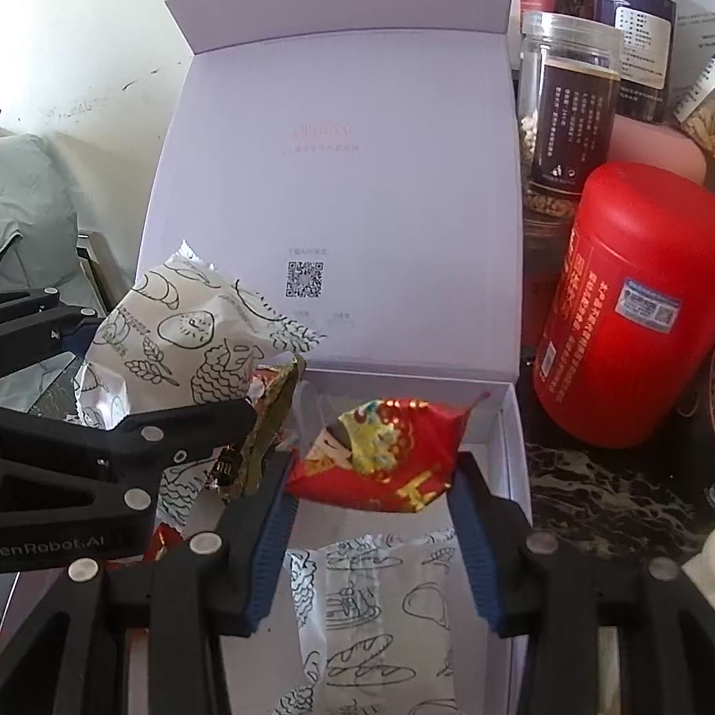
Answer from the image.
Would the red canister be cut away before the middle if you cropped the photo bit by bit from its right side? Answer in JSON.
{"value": "yes"}
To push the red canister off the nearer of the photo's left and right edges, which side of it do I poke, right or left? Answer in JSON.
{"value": "left"}
